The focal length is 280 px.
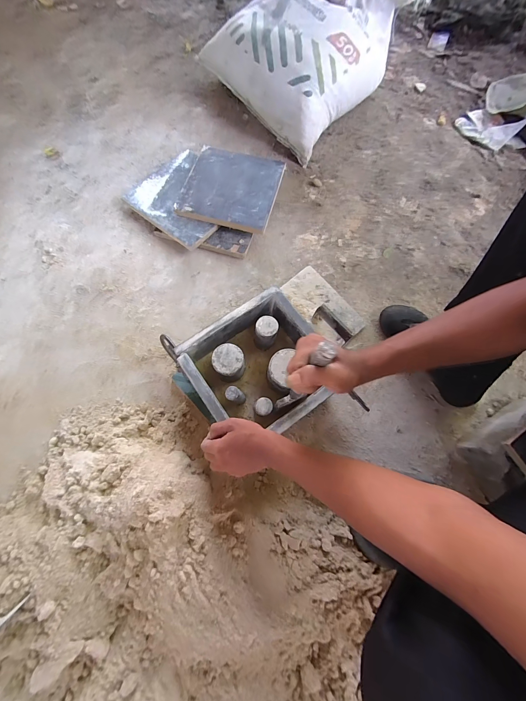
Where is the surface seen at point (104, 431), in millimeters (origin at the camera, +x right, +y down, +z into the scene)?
(-317, 162, 562)

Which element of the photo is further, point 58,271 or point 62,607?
point 58,271

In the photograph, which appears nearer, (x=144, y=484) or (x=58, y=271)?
(x=144, y=484)

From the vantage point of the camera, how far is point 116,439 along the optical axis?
55.1cm

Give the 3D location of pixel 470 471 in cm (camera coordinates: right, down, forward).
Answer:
(42.2, 24.6, 57.6)

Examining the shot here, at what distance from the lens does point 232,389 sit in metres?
0.51

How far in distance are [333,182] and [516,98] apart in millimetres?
716

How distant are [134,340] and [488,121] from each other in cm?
128.6

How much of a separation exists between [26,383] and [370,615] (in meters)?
0.80

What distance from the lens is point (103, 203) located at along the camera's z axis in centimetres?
75.2

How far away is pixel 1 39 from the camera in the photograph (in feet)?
3.10

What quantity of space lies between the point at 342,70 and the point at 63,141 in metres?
0.79

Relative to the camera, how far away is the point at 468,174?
0.84m

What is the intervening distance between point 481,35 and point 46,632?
6.953ft

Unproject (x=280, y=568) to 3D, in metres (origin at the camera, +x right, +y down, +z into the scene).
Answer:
(0.029, 0.370, 0.477)

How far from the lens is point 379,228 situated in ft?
2.52

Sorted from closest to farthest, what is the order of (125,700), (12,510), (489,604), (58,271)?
(489,604)
(125,700)
(12,510)
(58,271)

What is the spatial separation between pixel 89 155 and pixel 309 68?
635mm

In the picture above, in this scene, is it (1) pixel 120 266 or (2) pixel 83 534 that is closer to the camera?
(2) pixel 83 534

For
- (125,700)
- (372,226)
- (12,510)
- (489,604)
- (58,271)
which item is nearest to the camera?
(489,604)

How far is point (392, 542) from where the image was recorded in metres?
0.24

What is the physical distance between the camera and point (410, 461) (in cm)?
60.0

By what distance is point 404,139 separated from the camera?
879 millimetres
